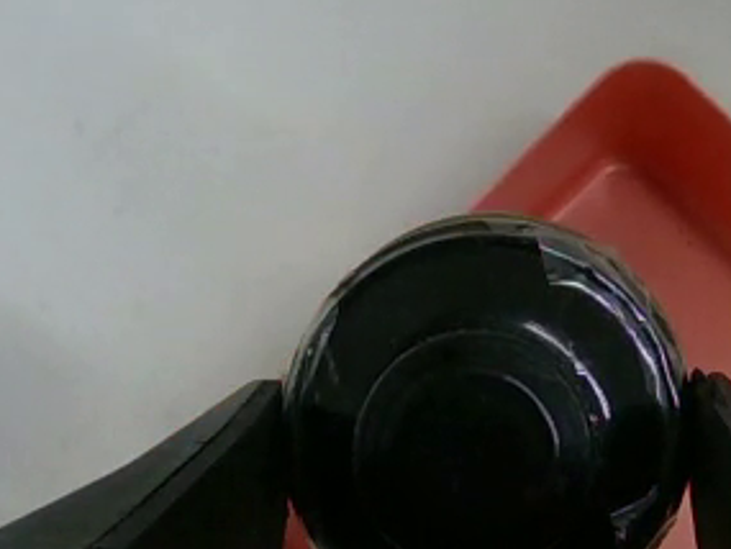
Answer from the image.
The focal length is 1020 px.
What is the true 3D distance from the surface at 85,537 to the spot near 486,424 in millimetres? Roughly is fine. 52 mm
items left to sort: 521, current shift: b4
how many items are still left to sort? 521 items left
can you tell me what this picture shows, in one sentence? a gripper with dark fingers is holding a shiny, round black object above a red tray on a pale surface.
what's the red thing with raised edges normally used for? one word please holding
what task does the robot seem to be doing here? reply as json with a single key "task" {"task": "holding a shiny round black object over a red tray, either picking it up or placing it"}
